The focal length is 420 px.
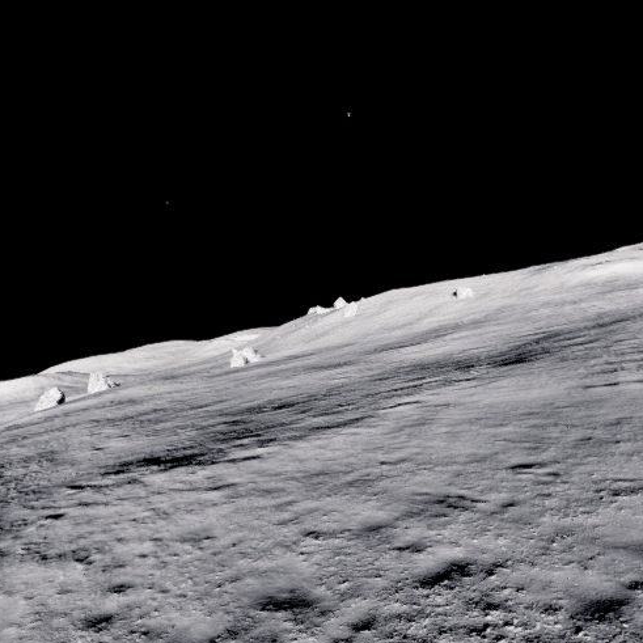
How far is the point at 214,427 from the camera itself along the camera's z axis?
24340 mm

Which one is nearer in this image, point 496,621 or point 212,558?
point 496,621

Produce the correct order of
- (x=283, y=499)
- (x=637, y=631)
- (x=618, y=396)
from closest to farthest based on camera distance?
(x=637, y=631) < (x=283, y=499) < (x=618, y=396)

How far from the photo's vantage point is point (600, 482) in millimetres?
8692

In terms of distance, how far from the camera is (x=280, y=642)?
5.93m

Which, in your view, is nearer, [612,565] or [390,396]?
[612,565]

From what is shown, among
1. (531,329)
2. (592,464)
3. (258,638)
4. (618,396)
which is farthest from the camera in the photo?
(531,329)

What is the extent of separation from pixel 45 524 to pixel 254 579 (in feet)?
30.8

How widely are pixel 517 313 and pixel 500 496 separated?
52.7m

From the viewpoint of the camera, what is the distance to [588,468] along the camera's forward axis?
9.45 metres

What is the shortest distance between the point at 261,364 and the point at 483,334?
36.8m

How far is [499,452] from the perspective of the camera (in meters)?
11.4

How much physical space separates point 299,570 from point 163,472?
35.6 feet

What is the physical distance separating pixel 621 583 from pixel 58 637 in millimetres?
8800

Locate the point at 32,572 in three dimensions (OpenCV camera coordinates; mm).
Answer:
(-6830, 5951, 9745)

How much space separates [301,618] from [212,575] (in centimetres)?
253

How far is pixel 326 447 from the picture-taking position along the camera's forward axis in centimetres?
1538

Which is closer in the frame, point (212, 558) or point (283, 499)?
point (212, 558)

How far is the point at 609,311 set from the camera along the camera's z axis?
42.9 meters

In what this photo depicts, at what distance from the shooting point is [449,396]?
19700 mm

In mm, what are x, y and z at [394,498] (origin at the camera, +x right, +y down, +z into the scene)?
(1696, 4162, 9895)

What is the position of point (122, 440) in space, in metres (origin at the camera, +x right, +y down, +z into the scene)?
(-12.70, 7.66, 26.39)

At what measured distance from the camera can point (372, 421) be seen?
17944 millimetres
